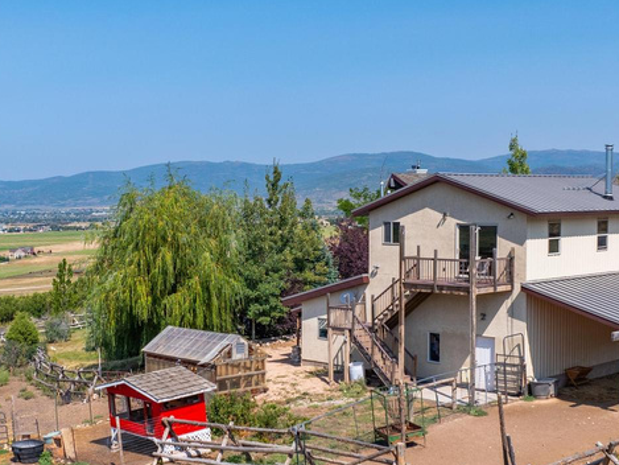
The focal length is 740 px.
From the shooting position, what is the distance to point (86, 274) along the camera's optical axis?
33.1 meters

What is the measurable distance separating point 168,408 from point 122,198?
13980 millimetres

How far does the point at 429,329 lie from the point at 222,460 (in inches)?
426

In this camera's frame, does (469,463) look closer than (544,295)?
Yes

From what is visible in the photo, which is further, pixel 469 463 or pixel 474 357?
pixel 474 357

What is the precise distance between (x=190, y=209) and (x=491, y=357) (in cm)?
1433

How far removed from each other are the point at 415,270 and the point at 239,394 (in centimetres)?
745

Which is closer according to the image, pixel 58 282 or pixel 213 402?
pixel 213 402

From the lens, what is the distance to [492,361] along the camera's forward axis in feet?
82.0

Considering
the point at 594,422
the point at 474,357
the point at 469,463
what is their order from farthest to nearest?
the point at 474,357 → the point at 594,422 → the point at 469,463

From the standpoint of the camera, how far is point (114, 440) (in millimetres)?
20617

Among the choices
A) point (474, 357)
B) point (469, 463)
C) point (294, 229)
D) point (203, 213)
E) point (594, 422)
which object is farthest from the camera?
point (294, 229)

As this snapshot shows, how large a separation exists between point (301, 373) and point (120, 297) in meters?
8.11

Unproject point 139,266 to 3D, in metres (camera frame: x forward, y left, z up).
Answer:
(30.35, 7.15, -1.42)

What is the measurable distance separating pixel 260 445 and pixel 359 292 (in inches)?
469

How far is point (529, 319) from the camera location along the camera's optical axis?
79.5ft

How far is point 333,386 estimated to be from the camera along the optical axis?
27.0 m

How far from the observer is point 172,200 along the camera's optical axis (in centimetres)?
3161

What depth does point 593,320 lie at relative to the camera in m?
24.5

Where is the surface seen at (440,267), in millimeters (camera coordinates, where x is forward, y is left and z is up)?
(26012, -4465, -1250)

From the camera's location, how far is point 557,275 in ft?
83.9

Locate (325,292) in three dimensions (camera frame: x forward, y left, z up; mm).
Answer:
(29575, -589, -2431)

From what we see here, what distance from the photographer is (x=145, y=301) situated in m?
29.8
